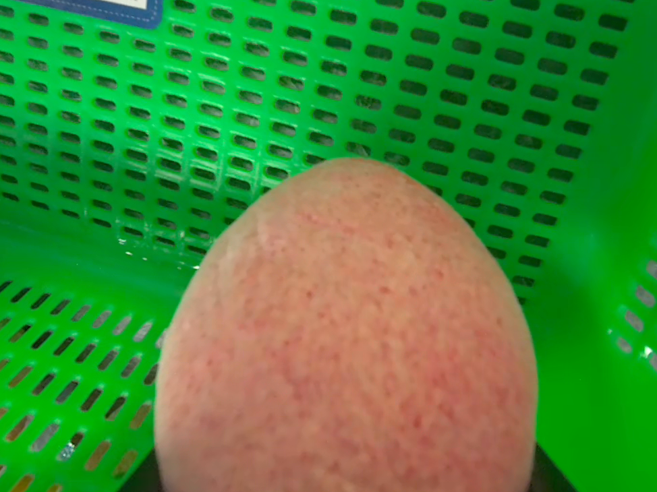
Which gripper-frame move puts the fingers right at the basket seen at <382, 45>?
To bring the fingertips to the basket seen at <382, 45>, the gripper must move 1.1 centimeters to the right, 6.6 centimeters up and 6.9 centimeters forward.
